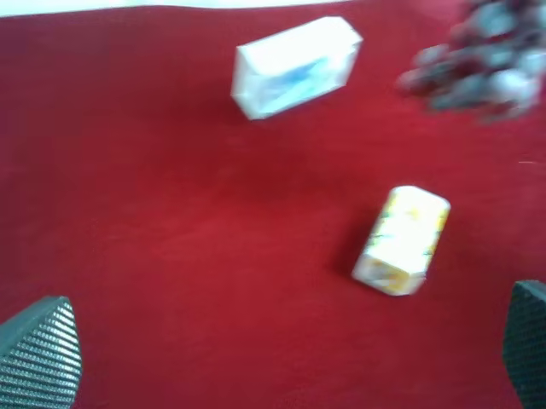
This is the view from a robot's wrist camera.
Point (223, 182) appears at a camera distance of 48.2 cm.
Point (349, 181) appears at a camera distance of 50.6 cm.
Point (420, 336) appears at a camera distance of 42.1 cm.
Point (312, 391) appears at a camera distance of 38.2 cm.
